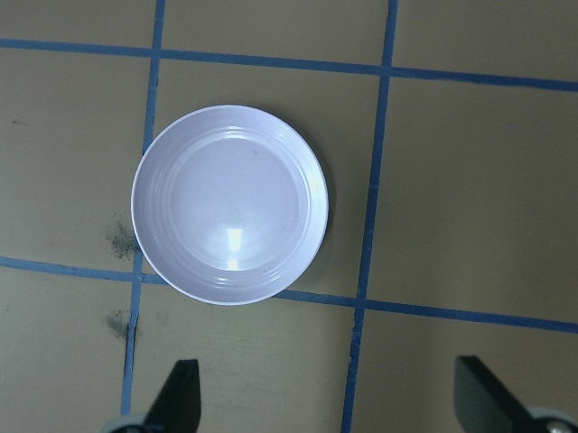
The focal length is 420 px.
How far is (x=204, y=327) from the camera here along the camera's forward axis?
0.449 m

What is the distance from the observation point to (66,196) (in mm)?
457

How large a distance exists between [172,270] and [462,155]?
1.048 ft

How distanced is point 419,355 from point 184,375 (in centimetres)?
35.6

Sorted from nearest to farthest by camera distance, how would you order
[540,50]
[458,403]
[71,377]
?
[458,403], [540,50], [71,377]

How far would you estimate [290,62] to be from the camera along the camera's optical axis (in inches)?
17.02

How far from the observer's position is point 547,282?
41.9 cm

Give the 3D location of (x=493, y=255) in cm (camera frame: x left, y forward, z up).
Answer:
(-20.2, 42.2, -4.2)

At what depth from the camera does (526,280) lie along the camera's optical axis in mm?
420

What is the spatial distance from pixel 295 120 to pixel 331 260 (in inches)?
5.93

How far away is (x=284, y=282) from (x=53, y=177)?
280 millimetres

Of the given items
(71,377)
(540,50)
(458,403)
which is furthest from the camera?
(71,377)

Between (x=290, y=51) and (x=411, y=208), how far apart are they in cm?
20.5

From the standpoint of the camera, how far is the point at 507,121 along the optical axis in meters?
0.417

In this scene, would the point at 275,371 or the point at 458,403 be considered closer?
the point at 458,403

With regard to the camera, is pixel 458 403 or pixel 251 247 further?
pixel 251 247

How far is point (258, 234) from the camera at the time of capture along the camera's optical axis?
1.437ft

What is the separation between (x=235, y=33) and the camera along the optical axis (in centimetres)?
43.6

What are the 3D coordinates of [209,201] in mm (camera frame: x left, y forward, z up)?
(90, 441, 13)

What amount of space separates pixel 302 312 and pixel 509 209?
236 mm

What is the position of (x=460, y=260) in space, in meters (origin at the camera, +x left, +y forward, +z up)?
(-0.169, 0.425, -0.047)

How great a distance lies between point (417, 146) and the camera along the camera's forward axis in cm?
42.5
